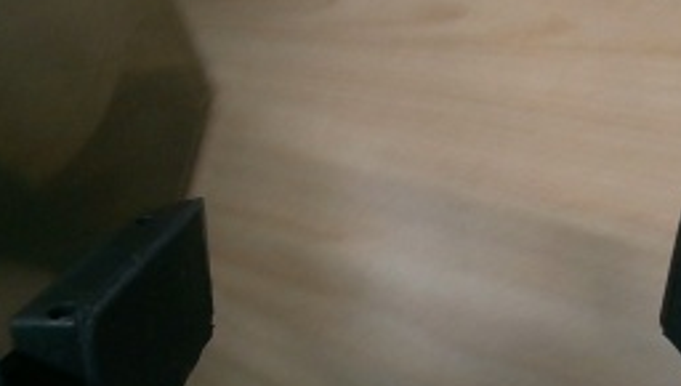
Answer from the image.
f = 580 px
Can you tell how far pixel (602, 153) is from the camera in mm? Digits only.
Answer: 154
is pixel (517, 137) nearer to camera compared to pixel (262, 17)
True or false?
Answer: True.
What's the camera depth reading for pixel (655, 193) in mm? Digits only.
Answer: 143
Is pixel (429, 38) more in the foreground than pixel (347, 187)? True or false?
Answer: False.
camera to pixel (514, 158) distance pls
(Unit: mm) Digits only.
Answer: 160
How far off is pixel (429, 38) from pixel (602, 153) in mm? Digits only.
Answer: 72
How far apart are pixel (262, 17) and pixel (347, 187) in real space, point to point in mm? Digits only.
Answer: 92
